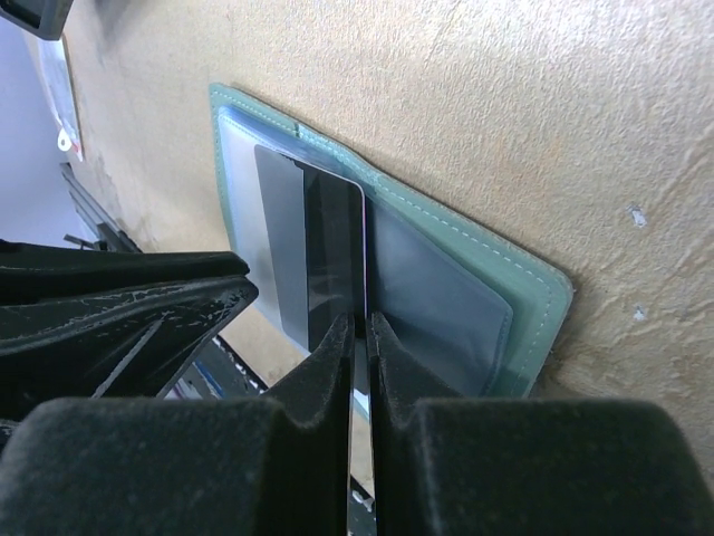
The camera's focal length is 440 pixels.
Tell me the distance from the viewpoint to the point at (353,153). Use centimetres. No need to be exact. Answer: 13 centimetres
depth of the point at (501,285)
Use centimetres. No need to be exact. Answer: 10 centimetres
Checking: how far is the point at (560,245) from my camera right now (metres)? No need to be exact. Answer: 0.09 metres
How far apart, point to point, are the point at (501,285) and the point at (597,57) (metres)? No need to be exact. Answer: 0.05 metres
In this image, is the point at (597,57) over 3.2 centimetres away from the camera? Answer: yes
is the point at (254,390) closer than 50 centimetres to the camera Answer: yes
